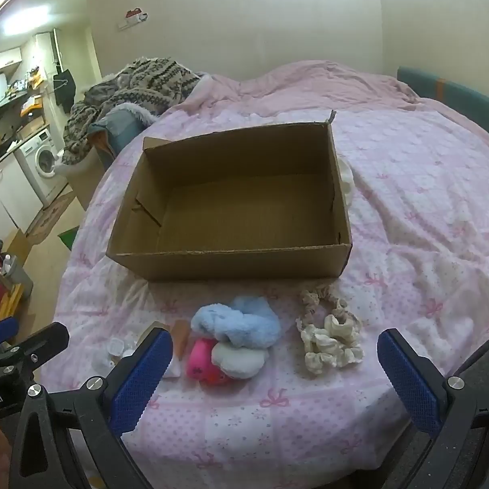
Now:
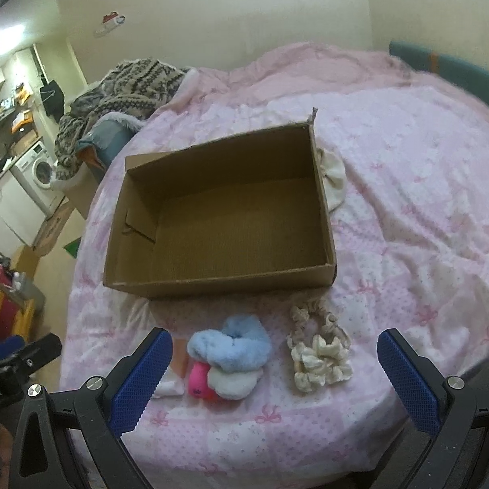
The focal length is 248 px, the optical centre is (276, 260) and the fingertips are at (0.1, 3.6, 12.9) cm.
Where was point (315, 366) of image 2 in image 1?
[328, 345]
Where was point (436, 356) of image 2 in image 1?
[444, 346]
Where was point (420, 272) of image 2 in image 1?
[424, 268]
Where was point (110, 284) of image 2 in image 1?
[114, 255]
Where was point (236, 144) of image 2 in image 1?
[254, 135]
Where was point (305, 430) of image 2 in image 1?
[315, 415]
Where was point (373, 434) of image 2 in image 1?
[382, 426]
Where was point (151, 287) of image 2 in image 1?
[157, 261]
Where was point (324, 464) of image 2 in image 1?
[331, 457]
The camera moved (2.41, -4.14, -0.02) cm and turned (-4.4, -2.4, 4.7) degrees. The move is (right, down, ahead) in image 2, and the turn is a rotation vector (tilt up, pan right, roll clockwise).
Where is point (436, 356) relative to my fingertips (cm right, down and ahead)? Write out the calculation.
Same point in image 1: (444, 346)
Lens distortion: too large to triangulate
Depth by eye: about 20.3 cm
Right of the camera: about 16.6 cm
Down from the camera: about 9.9 cm
From the fingertips = (right, down, depth) - fingertips = (16.6, 9.9, 20.3) - (0.1, 3.6, 12.9) = (16.5, 6.3, 7.4) cm
If I closed now, would that point be between the fingertips? no
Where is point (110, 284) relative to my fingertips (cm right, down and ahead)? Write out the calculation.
Same point in image 1: (114, 255)
Lens distortion: too large to triangulate
Depth by eye: about 26.4 cm
Right of the camera: about -21.2 cm
Down from the camera: about 3.0 cm
From the fingertips = (right, down, depth) - fingertips = (-21.2, 3.0, 26.4) - (0.1, 3.6, 12.9) = (-21.3, -0.6, 13.5) cm
If I closed now, would that point be between the fingertips? no
